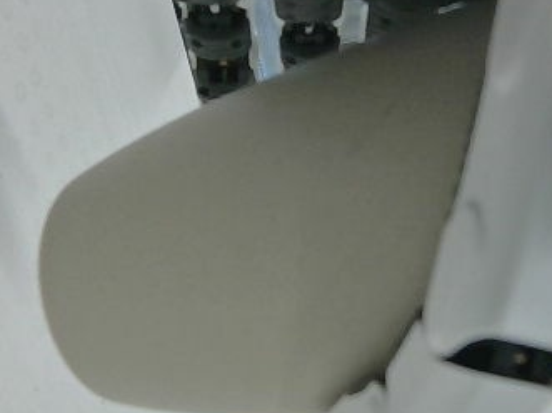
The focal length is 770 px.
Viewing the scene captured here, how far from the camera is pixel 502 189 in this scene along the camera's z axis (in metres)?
0.081

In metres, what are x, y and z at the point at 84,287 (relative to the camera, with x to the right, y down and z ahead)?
(-0.033, 0.014, 0.136)

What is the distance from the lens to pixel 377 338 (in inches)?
4.32

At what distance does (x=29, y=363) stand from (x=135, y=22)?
0.739 ft

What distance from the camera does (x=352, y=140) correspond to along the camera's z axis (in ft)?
0.362

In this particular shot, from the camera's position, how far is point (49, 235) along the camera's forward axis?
5.63 inches

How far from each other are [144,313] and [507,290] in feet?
0.219

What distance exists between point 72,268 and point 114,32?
0.312 metres

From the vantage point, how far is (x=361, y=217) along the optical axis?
0.108 meters

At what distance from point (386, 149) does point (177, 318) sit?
4.5 cm

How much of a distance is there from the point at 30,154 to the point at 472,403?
27.3cm

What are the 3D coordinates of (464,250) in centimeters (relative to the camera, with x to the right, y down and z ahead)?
(2.1, 0.5, 8.6)

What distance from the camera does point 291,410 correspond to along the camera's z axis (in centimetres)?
12.4

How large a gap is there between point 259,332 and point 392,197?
0.099 feet

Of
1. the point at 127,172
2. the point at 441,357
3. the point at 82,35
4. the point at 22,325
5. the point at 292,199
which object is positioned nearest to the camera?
the point at 441,357

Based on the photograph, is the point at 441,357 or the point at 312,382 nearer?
the point at 441,357

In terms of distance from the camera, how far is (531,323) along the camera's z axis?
8.3 cm

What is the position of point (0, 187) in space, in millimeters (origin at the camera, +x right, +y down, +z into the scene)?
(-107, -8, 305)

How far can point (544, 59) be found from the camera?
75 mm

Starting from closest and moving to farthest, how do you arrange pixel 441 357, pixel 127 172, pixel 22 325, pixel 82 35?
pixel 441 357, pixel 127 172, pixel 22 325, pixel 82 35

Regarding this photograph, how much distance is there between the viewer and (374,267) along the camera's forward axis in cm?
10.8

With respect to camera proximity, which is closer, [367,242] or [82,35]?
[367,242]
